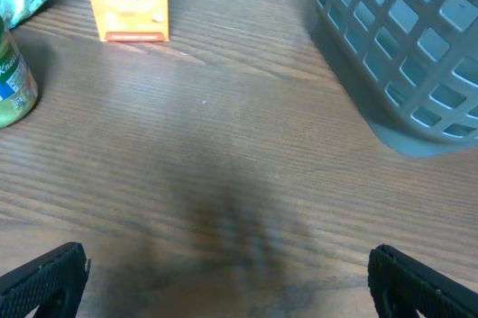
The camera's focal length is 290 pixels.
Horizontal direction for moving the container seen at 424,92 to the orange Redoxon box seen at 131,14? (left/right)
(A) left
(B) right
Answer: (A) left
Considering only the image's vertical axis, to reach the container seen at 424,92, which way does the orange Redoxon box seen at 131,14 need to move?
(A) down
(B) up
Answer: (A) down
